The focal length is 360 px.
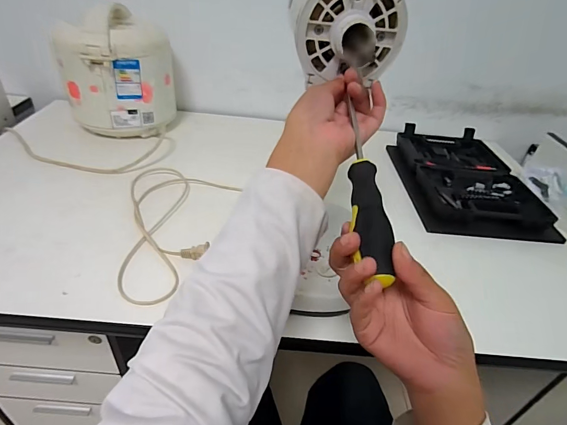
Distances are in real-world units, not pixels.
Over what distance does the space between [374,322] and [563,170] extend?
26.21 inches

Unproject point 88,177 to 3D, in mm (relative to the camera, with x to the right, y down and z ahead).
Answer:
(-354, -61, 647)

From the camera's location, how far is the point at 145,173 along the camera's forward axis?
0.676 m

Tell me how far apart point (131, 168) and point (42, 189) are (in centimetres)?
15.3

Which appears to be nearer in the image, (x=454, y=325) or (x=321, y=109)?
(x=454, y=325)

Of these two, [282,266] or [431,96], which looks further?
[431,96]

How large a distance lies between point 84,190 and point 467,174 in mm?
729

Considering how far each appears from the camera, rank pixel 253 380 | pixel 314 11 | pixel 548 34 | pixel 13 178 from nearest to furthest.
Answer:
1. pixel 253 380
2. pixel 314 11
3. pixel 13 178
4. pixel 548 34

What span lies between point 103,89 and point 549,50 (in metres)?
1.066

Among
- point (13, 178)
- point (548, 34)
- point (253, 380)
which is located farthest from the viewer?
point (548, 34)

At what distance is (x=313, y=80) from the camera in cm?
37.7

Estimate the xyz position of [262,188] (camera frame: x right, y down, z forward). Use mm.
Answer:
(-16, -17, 269)

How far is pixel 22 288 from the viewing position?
45.9cm

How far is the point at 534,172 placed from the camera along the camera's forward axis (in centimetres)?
78.0

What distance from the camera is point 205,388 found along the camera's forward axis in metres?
0.201

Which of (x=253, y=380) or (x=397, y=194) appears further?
(x=397, y=194)

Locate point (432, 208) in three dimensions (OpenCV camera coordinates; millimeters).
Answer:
(265, -5, 654)

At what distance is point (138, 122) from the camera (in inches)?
30.73

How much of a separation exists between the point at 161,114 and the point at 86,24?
0.676 feet

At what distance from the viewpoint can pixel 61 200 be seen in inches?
23.29

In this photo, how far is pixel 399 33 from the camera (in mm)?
359

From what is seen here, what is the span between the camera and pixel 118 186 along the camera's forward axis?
25.21 inches

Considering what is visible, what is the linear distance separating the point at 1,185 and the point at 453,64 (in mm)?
997
